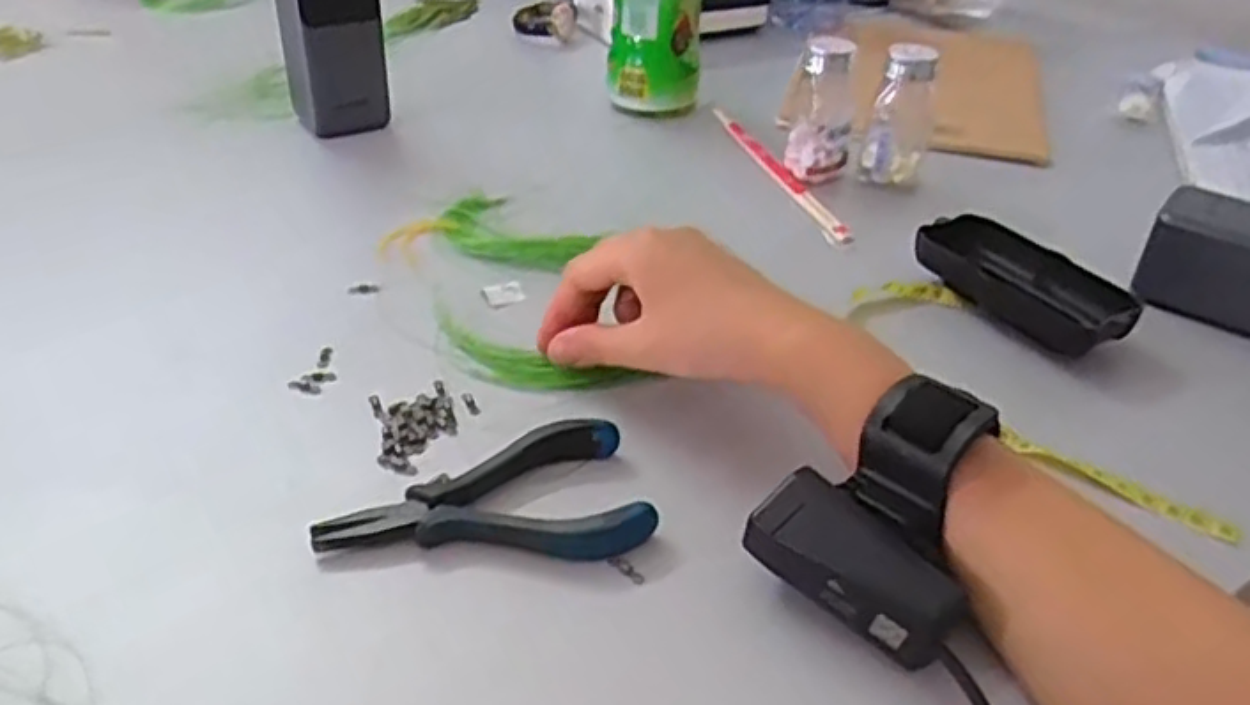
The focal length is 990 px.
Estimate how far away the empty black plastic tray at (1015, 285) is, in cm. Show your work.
Endpoints: (920, 227), (1121, 339)
True size ≈ 11.5 cm
Size in the image = sqrt((1121 - 920)^2 + (339 - 227)^2) = 230 px
Depth = focal length * true size / size in the image = 990 * 11.5 / 230 = 49.5 cm
